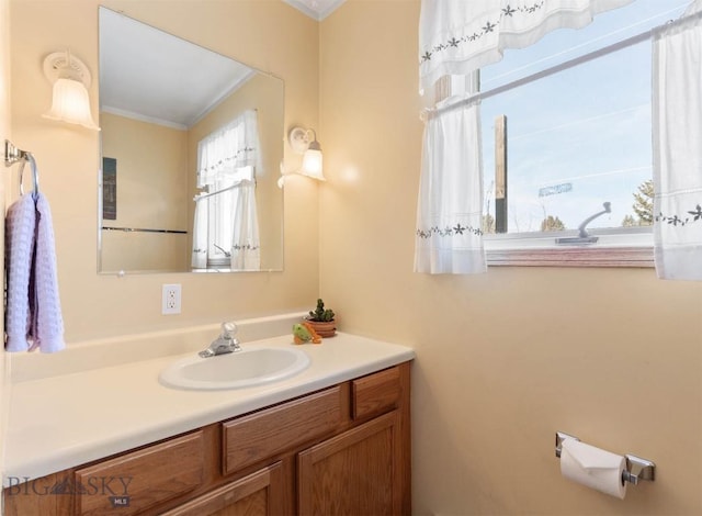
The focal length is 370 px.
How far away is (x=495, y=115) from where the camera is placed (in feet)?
4.29

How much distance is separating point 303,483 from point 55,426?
66 centimetres

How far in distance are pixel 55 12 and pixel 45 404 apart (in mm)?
1194

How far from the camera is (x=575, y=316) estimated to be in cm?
106

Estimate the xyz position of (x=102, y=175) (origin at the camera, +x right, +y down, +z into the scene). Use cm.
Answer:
(-87, -29, 127)

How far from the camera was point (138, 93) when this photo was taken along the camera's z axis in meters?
1.36

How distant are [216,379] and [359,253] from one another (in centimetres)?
79

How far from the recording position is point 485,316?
1258 millimetres

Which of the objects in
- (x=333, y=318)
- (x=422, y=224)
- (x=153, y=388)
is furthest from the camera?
(x=333, y=318)

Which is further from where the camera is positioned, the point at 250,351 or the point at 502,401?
the point at 250,351

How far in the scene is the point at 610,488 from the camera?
926 mm

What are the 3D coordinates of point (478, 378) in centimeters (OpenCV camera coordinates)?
(45, 42, 128)

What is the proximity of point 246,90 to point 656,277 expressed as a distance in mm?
1637

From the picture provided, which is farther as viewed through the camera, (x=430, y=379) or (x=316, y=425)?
(x=430, y=379)

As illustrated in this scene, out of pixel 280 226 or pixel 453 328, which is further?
pixel 280 226

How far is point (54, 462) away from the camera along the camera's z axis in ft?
2.32

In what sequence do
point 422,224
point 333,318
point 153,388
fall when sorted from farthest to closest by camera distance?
point 333,318
point 422,224
point 153,388

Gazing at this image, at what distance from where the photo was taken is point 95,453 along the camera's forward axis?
29.5 inches

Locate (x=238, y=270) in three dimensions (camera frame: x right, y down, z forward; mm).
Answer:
(-500, 56, 1625)

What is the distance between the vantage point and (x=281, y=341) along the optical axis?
1.60 meters

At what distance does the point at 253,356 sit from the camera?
1450 mm

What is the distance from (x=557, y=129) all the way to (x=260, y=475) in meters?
1.37

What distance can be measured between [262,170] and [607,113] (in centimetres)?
134
